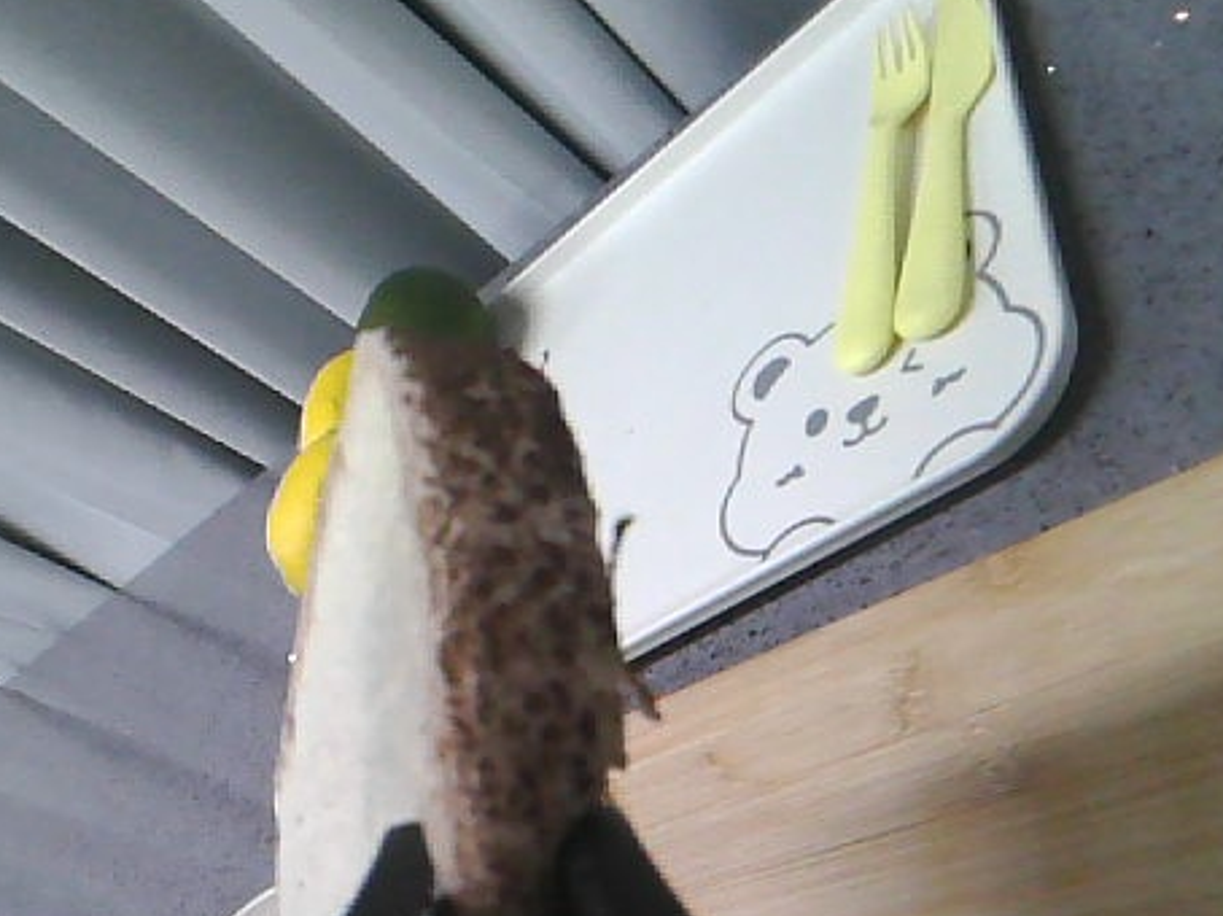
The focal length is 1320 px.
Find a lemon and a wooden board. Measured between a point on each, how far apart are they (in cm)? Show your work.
Lemon: at (294, 510), depth ~ 59.5 cm
Wooden board: at (1019, 828), depth ~ 26.8 cm
Difference across the image ~ 20.8 cm
Depth difference = 59.5 - 26.8 = 32.7 cm
Straight-line distance = sqrt(difference across the image**2 + depth difference**2) = sqrt(20.8**2 + 32.7**2) = 38.8 cm
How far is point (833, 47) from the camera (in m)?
0.52
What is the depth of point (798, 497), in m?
0.40
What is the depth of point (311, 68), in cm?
62.0
